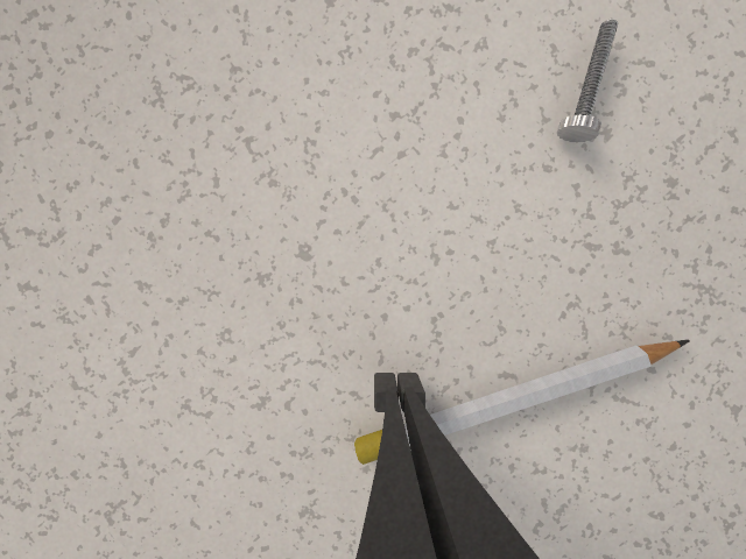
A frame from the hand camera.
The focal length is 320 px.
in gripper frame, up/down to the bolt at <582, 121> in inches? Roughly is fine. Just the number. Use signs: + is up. 4
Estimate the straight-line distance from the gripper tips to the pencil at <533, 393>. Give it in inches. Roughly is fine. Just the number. 2
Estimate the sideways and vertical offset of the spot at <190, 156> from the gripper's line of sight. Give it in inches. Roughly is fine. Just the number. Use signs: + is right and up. (-3, 4)
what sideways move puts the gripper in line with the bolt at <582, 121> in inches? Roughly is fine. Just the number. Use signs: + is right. 3
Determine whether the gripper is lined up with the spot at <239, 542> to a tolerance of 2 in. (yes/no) No.
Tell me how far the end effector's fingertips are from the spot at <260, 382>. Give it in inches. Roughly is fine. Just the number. 2
